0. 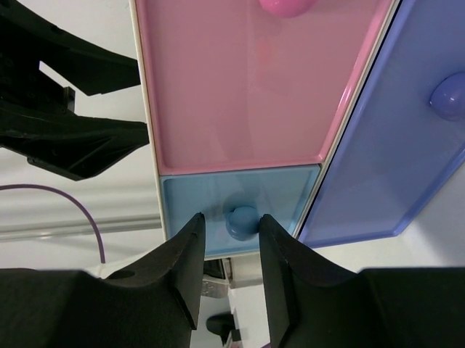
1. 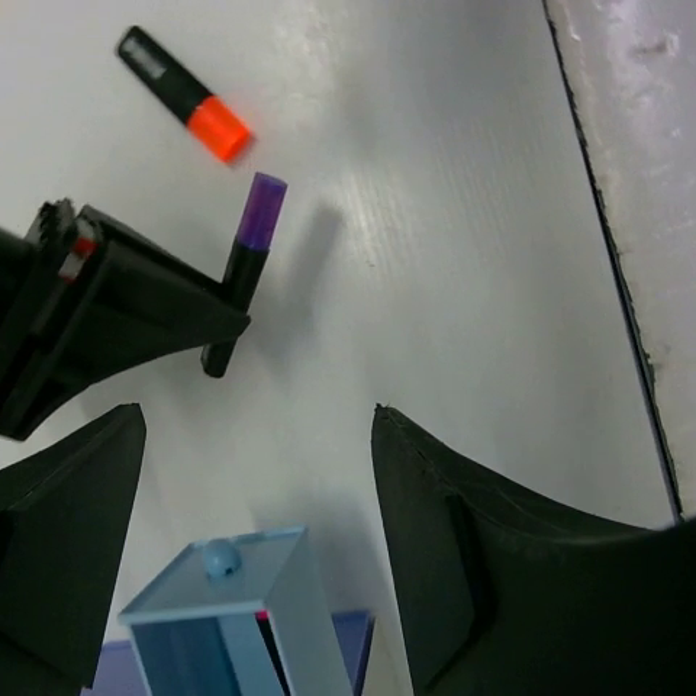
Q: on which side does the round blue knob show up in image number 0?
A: Right
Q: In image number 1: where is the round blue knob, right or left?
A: Left
